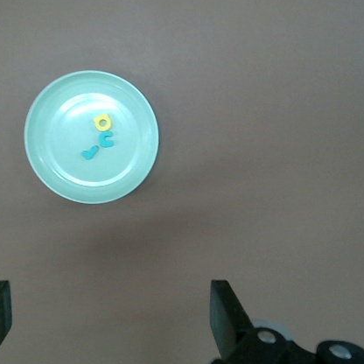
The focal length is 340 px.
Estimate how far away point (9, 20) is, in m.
0.503
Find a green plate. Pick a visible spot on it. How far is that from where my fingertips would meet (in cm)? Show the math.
Where the fingertips would meet: at (111, 287), depth ≈ 16.4 cm
Green plate: at (51, 169), depth ≈ 51.7 cm
Forward = object depth − fingertip depth = 51.7 − 16.4 = 35.3 cm
Right of the fingertips ≈ -11.4 cm
Down from the fingertips ≈ -4.7 cm
Straight-line distance = √(forward² + right² + down²) = √(35.3² + (-11.4)² + (-4.7)²) = 37.4 cm
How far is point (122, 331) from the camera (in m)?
0.565
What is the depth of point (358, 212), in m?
0.551
